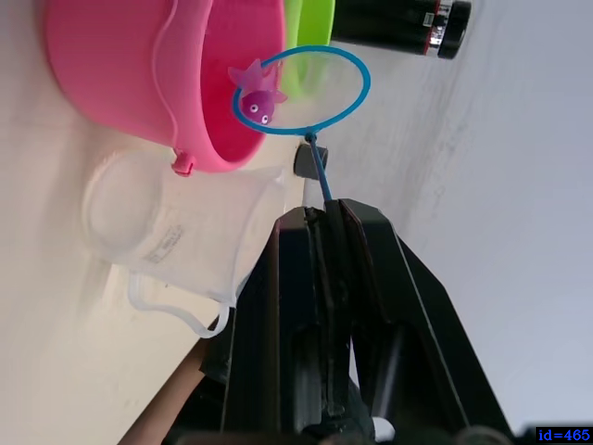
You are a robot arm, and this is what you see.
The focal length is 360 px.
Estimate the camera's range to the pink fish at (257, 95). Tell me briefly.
The pink fish at (257, 95) lies at roughly 19.3 centimetres from the camera.
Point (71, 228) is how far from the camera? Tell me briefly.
Looking through the camera, point (71, 228) is about 24.5 centimetres away.
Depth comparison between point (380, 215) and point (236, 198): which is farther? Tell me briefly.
Of point (380, 215) and point (236, 198), the more remote from the camera is point (236, 198).
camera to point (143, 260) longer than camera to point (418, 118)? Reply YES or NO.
NO
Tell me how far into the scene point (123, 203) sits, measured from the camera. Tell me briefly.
The depth of point (123, 203) is 24.2 centimetres.
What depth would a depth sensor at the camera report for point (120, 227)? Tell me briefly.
The estimated depth of point (120, 227) from the camera is 24.2 centimetres.
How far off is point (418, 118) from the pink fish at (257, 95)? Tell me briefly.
The pink fish at (257, 95) and point (418, 118) sit about 63.2 centimetres from each other.
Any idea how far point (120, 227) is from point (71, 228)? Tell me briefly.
As the crow flies, point (120, 227) to point (71, 228) is 3.5 centimetres.
